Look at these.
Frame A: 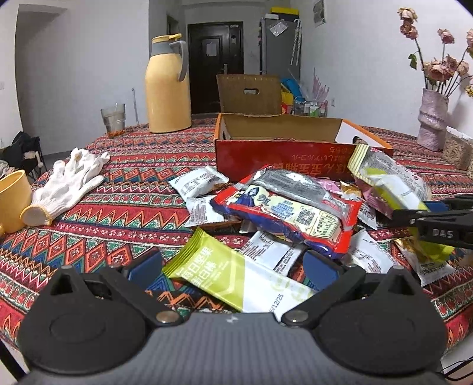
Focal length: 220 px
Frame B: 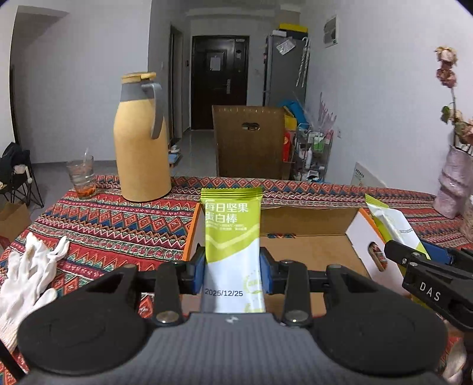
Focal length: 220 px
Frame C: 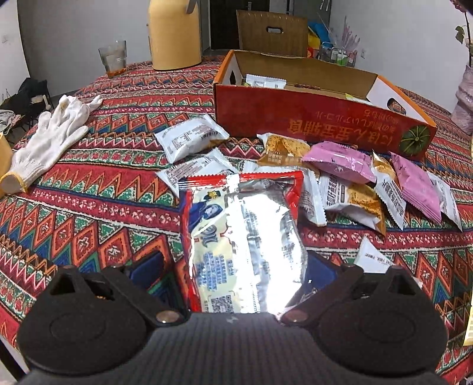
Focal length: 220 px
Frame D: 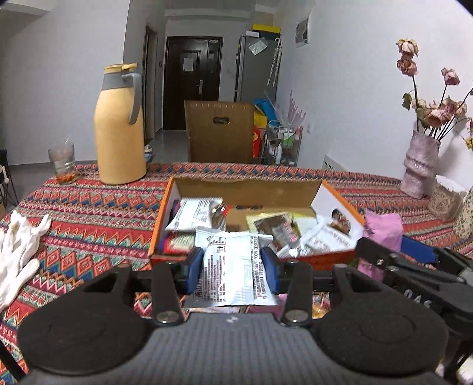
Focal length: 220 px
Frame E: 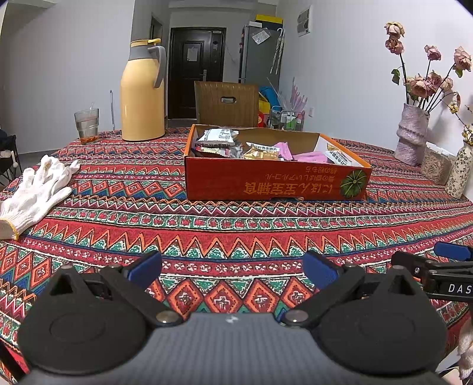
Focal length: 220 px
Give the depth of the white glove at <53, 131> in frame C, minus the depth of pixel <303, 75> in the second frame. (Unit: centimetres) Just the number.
-227.4
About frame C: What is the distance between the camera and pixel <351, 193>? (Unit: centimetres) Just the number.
19.3
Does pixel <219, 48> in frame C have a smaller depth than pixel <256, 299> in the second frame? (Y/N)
N.
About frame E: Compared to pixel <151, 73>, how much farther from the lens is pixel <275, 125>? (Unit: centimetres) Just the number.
172.6
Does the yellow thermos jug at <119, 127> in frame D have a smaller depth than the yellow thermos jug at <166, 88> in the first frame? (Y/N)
Y.
